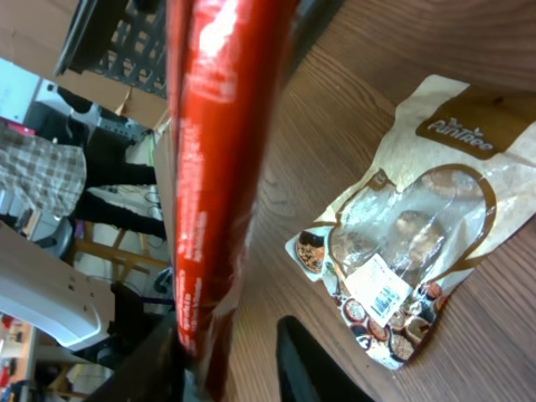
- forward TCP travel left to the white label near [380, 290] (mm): 157
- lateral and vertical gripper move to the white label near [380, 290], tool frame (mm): right by 113, then down by 112
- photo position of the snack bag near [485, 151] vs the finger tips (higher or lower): higher
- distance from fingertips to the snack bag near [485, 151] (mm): 253
